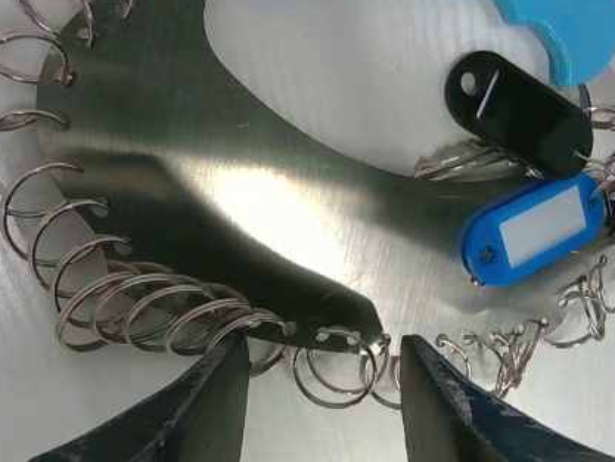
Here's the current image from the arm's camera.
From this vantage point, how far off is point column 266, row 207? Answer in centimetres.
14.3 centimetres.
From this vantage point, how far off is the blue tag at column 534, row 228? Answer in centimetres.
16.4 centimetres.
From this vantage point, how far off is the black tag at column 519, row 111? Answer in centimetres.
15.9 centimetres.
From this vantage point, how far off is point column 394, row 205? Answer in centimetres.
15.6 centimetres.
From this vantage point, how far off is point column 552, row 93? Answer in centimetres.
16.1 centimetres.
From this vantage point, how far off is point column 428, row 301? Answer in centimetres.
16.6 centimetres.
